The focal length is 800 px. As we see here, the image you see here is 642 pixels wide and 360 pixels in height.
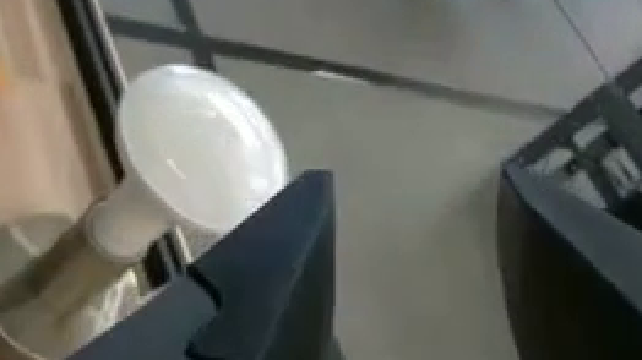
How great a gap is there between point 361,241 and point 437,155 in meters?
0.709

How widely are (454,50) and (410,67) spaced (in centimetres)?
48.6

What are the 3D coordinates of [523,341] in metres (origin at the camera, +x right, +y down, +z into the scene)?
(0.025, 0.019, 0.099)

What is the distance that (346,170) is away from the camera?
7.949ft

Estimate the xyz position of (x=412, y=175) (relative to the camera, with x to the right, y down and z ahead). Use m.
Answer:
(0.308, -0.021, 2.663)

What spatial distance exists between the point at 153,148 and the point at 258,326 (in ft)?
1.003

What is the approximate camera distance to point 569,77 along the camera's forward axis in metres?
4.399

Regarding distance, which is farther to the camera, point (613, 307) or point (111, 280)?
point (111, 280)

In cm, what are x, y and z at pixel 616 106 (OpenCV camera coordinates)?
(105.9, -26.3, 279.9)

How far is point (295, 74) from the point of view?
2537mm

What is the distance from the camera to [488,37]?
3938 millimetres

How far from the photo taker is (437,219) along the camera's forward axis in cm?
260.1

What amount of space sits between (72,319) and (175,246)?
0.334ft

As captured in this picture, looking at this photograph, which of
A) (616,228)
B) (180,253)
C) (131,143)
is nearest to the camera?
(616,228)

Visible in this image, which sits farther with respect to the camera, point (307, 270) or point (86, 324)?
point (86, 324)

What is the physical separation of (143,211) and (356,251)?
5.995 feet

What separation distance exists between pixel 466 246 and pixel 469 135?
648mm

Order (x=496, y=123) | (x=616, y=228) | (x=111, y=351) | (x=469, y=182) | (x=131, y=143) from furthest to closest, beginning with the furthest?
(x=496, y=123) > (x=469, y=182) > (x=131, y=143) > (x=616, y=228) > (x=111, y=351)

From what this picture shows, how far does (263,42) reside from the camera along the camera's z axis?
2.519m

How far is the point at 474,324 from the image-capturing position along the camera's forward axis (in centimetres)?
239.3

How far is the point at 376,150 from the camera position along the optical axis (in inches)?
102.42

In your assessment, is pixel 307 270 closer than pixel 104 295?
Yes

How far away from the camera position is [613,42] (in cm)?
478.7
